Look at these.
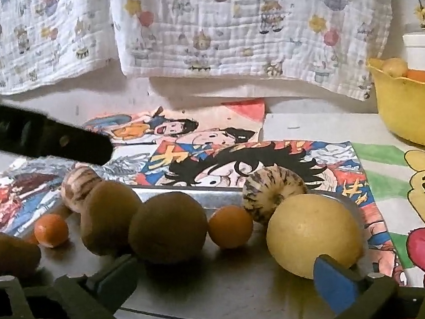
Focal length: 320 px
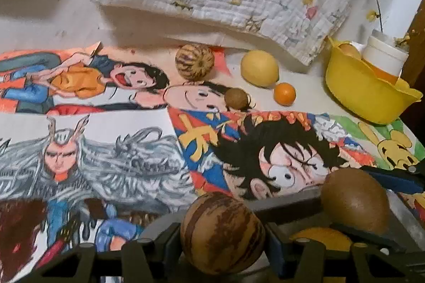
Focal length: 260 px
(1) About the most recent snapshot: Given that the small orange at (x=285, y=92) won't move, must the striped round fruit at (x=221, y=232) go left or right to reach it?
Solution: right
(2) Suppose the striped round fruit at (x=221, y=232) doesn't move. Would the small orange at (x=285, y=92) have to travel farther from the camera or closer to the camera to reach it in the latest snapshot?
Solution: closer
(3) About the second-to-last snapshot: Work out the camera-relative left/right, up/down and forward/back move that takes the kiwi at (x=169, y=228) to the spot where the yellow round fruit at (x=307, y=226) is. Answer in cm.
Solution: right by 8.6 cm, then up by 0.5 cm, then back by 3.0 cm
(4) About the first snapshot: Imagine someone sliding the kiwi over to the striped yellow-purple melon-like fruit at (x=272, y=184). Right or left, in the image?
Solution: right
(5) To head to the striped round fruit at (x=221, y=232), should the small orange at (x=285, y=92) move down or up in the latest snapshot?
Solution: down
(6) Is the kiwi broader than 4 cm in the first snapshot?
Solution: yes
